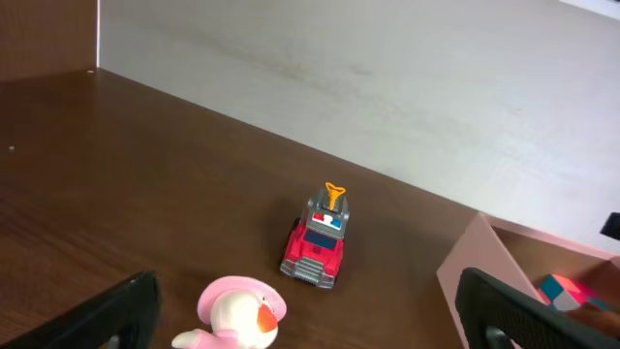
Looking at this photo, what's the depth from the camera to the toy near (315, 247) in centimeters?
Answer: In camera coordinates, the toy near (315, 247) has a depth of 31.3 cm.
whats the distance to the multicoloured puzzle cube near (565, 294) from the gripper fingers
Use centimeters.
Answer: The multicoloured puzzle cube near (565, 294) is located 41.6 cm from the end effector's fingertips.
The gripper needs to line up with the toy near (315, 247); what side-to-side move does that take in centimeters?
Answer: Lining my fingers up with the toy near (315, 247) takes a sideways move of 0.5 cm right.
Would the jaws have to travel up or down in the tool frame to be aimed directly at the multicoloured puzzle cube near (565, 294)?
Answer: To aim directly at the multicoloured puzzle cube near (565, 294), the end effector must shift, in its own frame, down.
